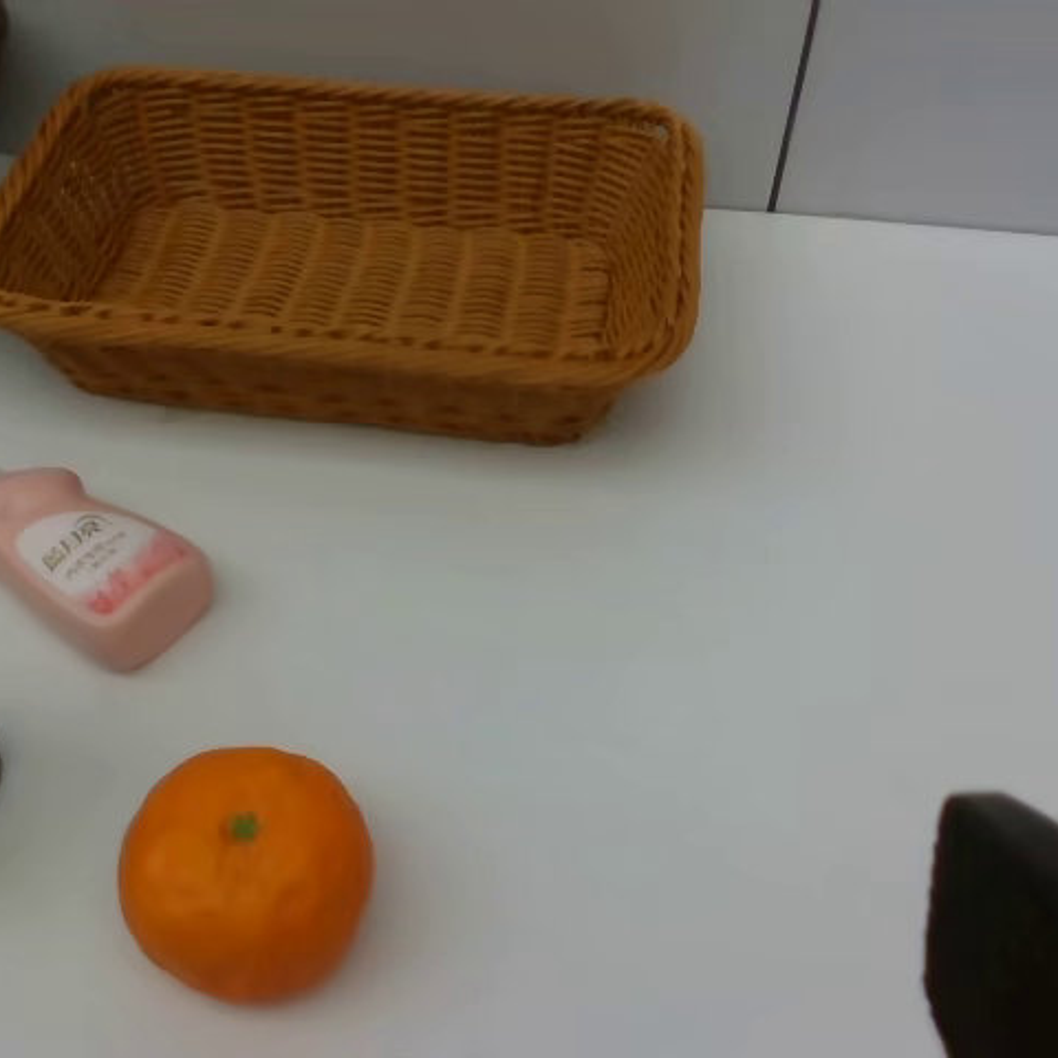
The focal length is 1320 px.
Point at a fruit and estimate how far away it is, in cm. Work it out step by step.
Pixel: (247, 849)
Endpoints: (205, 991), (285, 752)
Apparent size = √((285 − 205)² + (991 − 752)²) = 252 px
Actual size ≈ 6.8 cm
Depth = focal length × actual size ÷ apparent size = 1320 × 6.8 ÷ 252 = 35.6 cm
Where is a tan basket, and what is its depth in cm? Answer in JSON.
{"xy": [413, 258], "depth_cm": 62.5}
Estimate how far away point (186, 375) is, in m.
0.53
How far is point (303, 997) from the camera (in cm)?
38.4
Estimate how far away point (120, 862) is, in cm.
38.1
